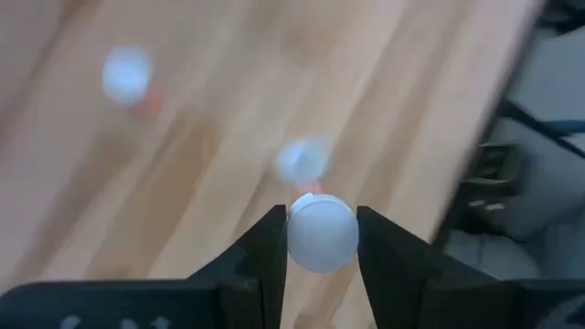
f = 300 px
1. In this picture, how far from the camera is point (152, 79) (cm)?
Roughly 23.4 cm from the viewpoint.
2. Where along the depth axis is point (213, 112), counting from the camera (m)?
The camera is 0.247 m from point (213, 112).
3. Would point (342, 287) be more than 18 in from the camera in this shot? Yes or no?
no
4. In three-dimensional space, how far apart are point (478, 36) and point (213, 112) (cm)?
It's about 29.6 cm.
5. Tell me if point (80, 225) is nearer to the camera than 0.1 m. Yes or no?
no
